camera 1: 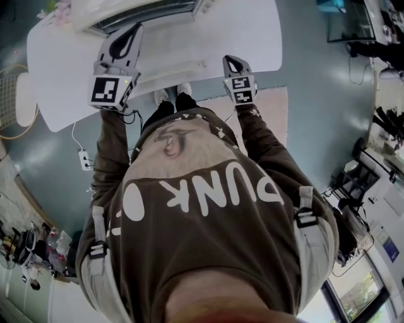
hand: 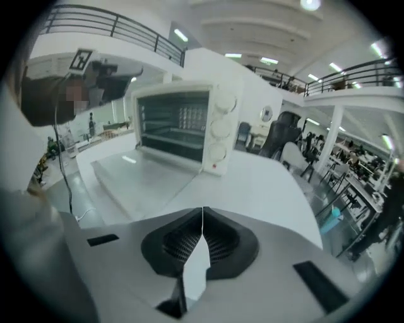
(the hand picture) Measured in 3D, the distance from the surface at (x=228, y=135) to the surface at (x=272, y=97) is three hundred eighty-five centimetres.
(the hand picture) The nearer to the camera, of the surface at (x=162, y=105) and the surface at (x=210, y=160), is the surface at (x=210, y=160).
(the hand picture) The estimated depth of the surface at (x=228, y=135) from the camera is twenty-three centimetres.
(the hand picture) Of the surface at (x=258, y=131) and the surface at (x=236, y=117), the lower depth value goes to the surface at (x=236, y=117).
